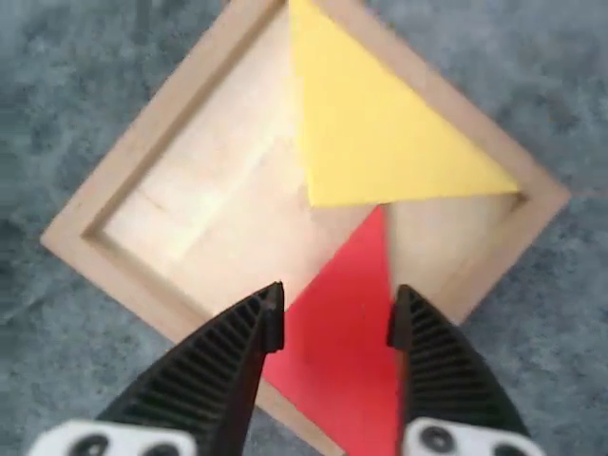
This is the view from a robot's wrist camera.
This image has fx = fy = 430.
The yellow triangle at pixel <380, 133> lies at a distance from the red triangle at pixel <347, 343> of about 0.069 m.
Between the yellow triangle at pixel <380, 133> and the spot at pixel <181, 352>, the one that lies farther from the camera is the yellow triangle at pixel <380, 133>.
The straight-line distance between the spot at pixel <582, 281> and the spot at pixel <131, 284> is 0.156 m.
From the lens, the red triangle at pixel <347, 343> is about 0.140 m away.
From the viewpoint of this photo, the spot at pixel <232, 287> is 0.149 m away.
